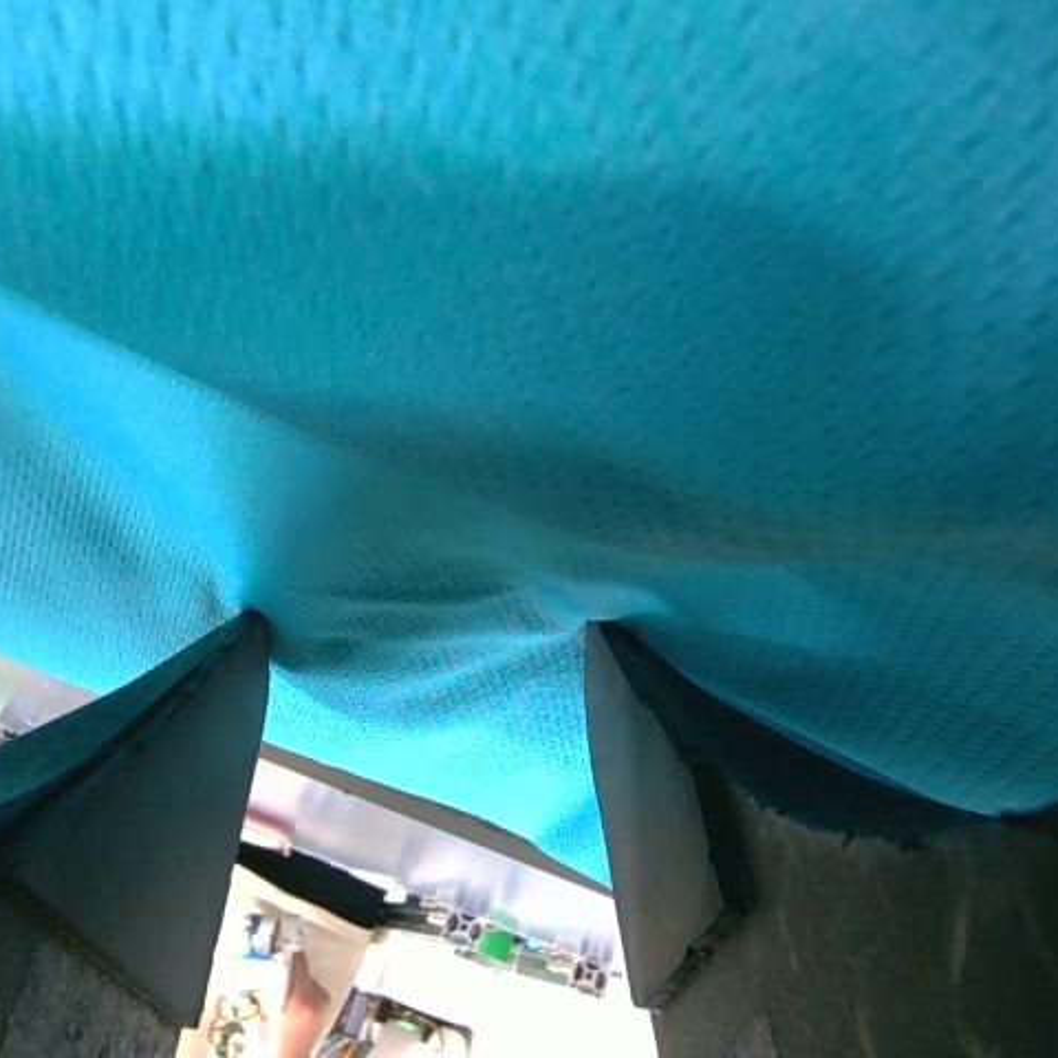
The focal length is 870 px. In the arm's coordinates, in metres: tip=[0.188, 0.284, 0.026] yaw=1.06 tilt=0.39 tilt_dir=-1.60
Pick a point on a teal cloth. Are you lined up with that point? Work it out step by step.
Teal cloth: pixel (448, 331)
Where the gripper would land: (423, 632)
Offset right in the image ≈ 0.005 m
Offset up in the image ≈ 0.075 m
Image right, in the arm's axes = (cos(yaw), sin(yaw)) = (cos(1.06), sin(1.06)) = (0.489, 0.872)
Image up, in the arm's axes = (-sin(yaw), cos(yaw)) = (-0.872, 0.489)
Move = offset right × image right + offset up × image up = 0.005 × (0.489, 0.872) + 0.075 × (-0.872, 0.489) = (-0.063, 0.041) m
Target = tip + move = (0.188, 0.284) + (-0.063, 0.041) = (0.125, 0.325) m
Length of the move = √((-0.063)² + 0.041²) = 0.075 m
Lined up (within 0.02 m)? 0.075 ≥ 0.02, so no
